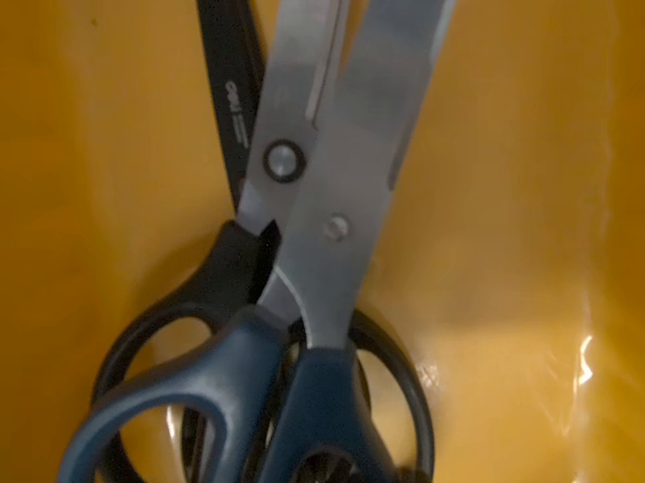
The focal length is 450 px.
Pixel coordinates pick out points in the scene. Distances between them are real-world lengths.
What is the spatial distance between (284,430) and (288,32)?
0.257ft

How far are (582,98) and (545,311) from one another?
0.057 metres

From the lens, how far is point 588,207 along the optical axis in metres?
0.117

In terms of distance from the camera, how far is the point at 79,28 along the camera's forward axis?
0.368 feet

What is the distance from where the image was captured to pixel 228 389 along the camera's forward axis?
7.9 centimetres

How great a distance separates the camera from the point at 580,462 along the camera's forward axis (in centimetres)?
13.6

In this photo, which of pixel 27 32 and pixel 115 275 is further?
pixel 115 275

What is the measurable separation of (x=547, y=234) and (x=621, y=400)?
0.171 ft

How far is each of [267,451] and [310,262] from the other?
33mm

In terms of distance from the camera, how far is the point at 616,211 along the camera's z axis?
4.47 inches

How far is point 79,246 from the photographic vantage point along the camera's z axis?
0.114 m

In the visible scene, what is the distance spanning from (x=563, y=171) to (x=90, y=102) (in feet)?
0.399

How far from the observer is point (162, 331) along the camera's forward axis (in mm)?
129

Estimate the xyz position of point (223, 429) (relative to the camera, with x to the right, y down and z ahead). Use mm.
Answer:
(-16, 30, 80)

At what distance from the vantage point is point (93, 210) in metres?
0.118

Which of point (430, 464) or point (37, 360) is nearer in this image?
point (37, 360)

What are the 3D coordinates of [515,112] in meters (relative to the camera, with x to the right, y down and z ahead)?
(0.052, -0.032, 0.113)

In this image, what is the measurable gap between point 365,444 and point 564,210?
83mm

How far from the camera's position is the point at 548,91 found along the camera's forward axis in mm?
111

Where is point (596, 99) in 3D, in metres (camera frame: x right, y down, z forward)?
(0.074, -0.036, 0.110)
